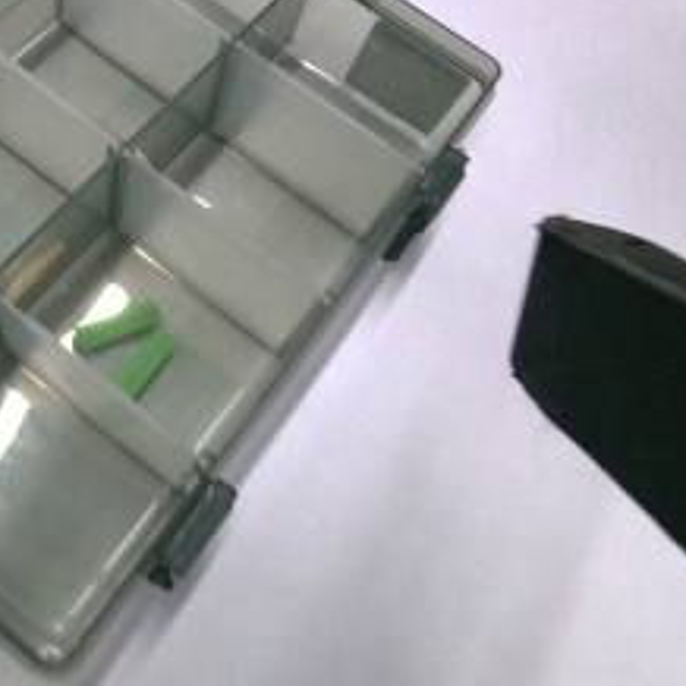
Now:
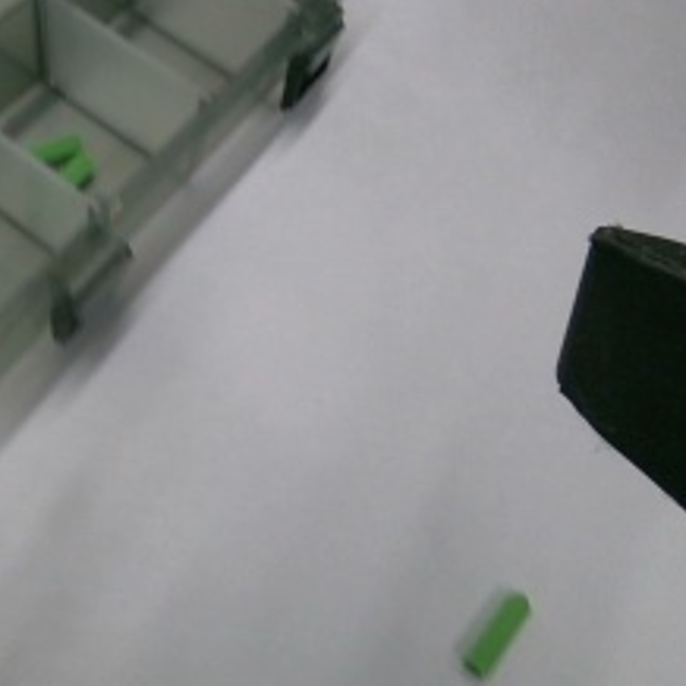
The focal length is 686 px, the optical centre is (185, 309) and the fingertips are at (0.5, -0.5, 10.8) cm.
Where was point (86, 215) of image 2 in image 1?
[191, 477]
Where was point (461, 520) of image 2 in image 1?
out of view
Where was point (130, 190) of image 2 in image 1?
[240, 431]
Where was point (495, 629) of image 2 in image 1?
out of view
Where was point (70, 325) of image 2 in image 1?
[166, 582]
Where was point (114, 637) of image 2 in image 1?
out of view
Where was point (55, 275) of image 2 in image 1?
[154, 550]
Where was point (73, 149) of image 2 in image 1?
[152, 322]
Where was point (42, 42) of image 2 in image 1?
[117, 190]
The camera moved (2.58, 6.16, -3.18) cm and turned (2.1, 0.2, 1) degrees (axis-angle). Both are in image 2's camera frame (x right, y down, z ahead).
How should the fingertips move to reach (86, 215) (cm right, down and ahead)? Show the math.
In image 1: (191, 477)
Lens distortion: small
Corrected for the turn = (191, 477) rotated by (-2.1, -0.2, -1) degrees = (192, 504)
Disparity in y = 504 - 215 = 289 px
Pixels from centre = 504 - 309 = 195 px
Depth = (focal length × move down - pixels from centre × move ahead) / disparity = (686 × 6.16 - 195 × (-3.18)) / 289 = (4225.76 - (-620.1)) / 289 = 4845.86 / 289 = 16.8 cm
Right of the camera = (x - centre x) × depth / focal length = (86 - 185) × 16.8 / 686 = -2.4 cm
Down from the camera = (y - centre y) × depth / focal length = (215 - 309) × 16.8 / 686 = -2.3 cm
Offset = (right, down, depth) - fingertips = (-2.4, -2.3, 16.8) - (0.5, -0.5, 10.8) = (-2.9, -1.8, 6.0) cm
Between the fingers? no
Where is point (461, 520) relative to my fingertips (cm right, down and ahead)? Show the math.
In image 1: out of view, so can't triangulate
Depth by eye ≈ 19.6 cm
Right of the camera = (x - centre x) × depth / focal length = (461 - 185) × 19.6 / 686 = 7.9 cm
Down from the camera = (y - centre y) × depth / focal length = (520 - 309) × 19.6 / 686 = 6.0 cm
Offset = (right, down, depth) - fingertips = (7.9, 6.0, 19.6) - (0.5, -0.5, 10.8) = (7.4, 6.5, 8.8) cm
Between the fingers? no
